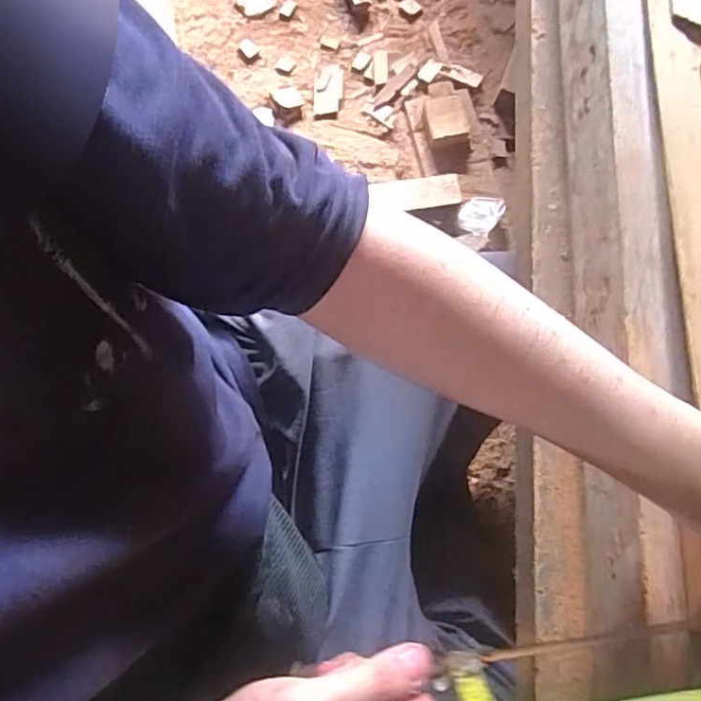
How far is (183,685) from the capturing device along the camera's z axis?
346mm

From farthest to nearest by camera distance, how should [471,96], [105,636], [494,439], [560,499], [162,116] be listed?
[471,96] → [494,439] → [560,499] → [105,636] → [162,116]

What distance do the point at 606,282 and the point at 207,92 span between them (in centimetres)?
31.8

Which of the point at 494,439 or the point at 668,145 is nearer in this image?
the point at 668,145

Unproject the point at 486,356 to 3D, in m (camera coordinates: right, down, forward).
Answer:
(0.073, 0.004, 0.325)

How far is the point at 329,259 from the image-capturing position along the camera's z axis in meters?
0.320

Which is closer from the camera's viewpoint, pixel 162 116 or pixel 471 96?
pixel 162 116

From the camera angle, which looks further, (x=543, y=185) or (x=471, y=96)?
(x=471, y=96)

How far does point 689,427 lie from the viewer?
0.325 meters

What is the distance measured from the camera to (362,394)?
1.652 ft

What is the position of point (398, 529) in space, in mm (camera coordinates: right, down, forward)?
(42, 155, 518)

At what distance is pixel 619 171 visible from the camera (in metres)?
0.465

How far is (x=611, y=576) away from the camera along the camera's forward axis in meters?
0.415

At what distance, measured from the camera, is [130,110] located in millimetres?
238

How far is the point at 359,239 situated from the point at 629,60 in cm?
33.4

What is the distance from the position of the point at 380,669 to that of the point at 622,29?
49.7 cm

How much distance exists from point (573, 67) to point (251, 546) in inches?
18.13

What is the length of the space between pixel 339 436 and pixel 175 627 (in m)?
0.205

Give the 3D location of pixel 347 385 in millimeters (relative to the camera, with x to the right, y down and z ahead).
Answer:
(-2, 30, 503)

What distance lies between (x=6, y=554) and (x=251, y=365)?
278 millimetres

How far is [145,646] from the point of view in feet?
1.072

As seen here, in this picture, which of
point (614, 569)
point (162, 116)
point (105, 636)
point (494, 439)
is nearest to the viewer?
point (162, 116)

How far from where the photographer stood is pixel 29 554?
0.249 metres
